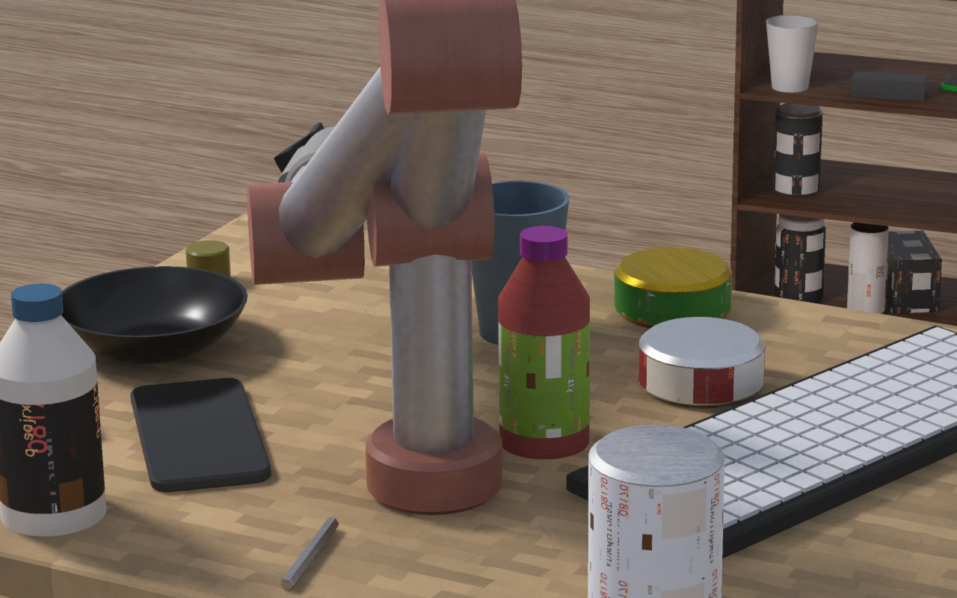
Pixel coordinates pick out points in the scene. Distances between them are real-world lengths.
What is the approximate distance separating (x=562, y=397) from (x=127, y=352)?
326 millimetres

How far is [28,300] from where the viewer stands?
5.097 feet

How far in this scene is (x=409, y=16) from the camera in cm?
139.8

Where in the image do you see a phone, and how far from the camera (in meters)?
(199,435), 1.704 meters

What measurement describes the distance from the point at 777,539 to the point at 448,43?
0.384m

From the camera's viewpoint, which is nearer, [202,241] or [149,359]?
[149,359]

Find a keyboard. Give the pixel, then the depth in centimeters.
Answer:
(831,436), 167.0 centimeters

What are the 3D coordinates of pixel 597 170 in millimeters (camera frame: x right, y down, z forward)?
(221, -239, 4874)

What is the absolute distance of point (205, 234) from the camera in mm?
4574

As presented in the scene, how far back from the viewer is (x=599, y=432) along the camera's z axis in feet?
5.645

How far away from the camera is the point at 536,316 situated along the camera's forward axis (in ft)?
5.403

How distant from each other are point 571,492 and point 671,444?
208 mm

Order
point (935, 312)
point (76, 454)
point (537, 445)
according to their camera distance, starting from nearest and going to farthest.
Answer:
point (76, 454), point (537, 445), point (935, 312)

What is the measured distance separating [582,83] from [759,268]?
1.591 m

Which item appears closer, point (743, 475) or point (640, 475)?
point (640, 475)

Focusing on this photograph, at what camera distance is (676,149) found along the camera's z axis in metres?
4.983

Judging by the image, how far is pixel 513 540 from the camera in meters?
1.576

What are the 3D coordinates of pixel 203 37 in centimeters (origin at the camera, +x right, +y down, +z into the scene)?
(-60.1, -57.3, 575.2)

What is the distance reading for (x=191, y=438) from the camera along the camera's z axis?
66.90 inches
